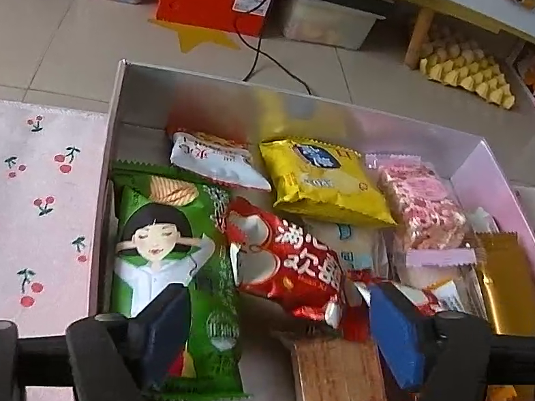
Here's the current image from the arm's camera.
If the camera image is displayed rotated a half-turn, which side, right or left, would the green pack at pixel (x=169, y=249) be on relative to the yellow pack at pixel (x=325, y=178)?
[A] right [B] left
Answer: A
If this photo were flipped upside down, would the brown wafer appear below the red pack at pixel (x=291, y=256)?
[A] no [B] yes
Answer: A
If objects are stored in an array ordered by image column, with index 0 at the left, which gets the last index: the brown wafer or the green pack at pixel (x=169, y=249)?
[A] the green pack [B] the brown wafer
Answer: B
